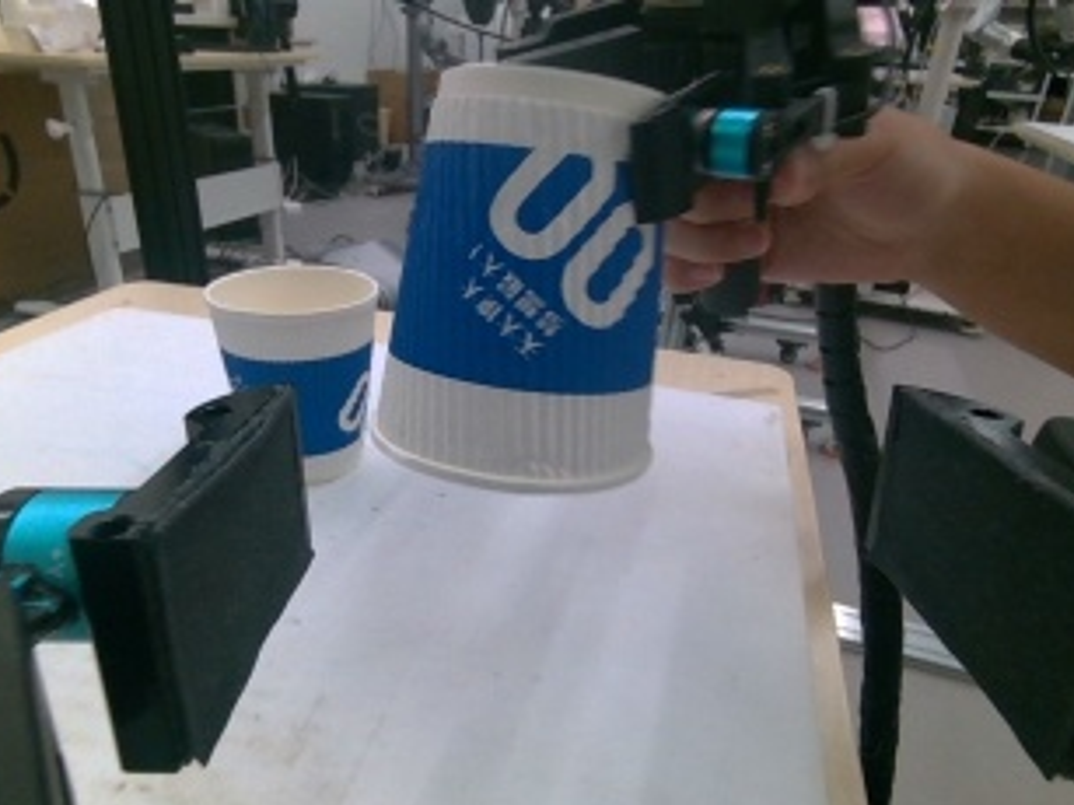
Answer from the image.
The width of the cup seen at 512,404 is sixty-one millimetres.
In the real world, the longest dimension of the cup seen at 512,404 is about ninety-three millimetres.
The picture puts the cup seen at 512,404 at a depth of one hundred seventy-three millimetres.
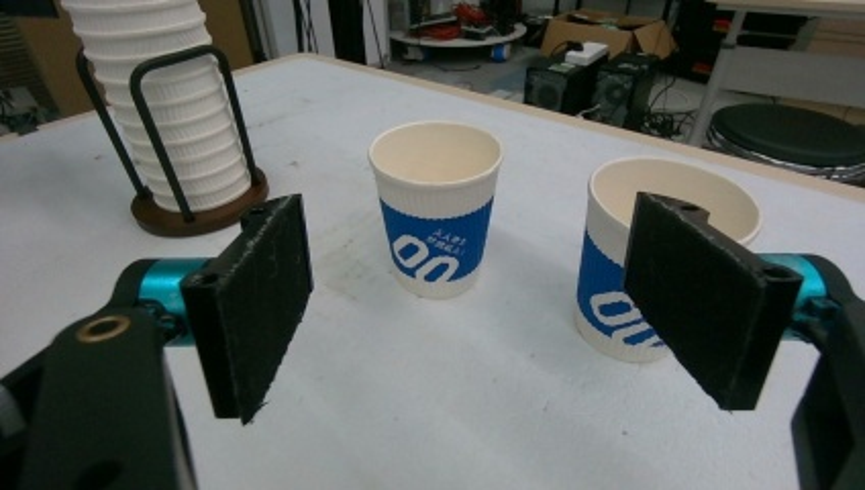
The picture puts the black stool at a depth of nine hundred twenty-seven millimetres.
